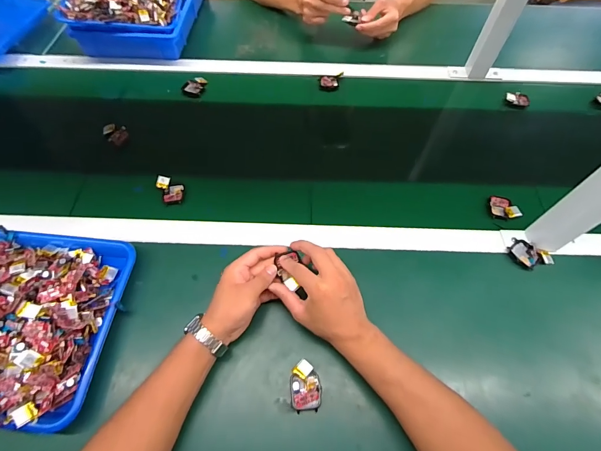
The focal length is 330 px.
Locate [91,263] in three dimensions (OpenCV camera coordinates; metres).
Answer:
(-0.306, 0.055, 0.487)

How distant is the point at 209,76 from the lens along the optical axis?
0.720 meters

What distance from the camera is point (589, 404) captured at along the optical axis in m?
0.425

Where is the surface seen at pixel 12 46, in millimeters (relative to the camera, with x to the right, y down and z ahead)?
(-645, -401, 745)

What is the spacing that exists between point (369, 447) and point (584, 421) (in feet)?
0.914

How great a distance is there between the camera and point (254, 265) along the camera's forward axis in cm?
45.7

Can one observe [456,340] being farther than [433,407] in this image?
Yes

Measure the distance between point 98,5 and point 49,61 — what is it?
17.4 centimetres

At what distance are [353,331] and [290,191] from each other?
343mm

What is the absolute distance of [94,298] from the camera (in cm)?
47.2

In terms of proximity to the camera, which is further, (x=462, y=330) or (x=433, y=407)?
(x=462, y=330)

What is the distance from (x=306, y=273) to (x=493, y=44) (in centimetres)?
63.3

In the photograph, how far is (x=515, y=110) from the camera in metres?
0.692

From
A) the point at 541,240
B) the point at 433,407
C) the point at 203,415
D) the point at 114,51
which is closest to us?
the point at 433,407

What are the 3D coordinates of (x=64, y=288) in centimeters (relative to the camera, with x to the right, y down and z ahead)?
(-31.7, 8.4, 44.7)

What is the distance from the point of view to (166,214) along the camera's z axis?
566 mm

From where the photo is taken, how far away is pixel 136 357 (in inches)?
17.68

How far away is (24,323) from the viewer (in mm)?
423

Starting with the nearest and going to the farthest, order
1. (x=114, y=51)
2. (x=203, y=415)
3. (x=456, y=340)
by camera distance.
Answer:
(x=203, y=415)
(x=456, y=340)
(x=114, y=51)

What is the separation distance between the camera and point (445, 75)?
0.751m

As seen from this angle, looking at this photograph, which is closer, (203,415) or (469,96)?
(203,415)

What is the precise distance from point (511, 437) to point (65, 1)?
1086mm

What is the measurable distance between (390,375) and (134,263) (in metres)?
0.384
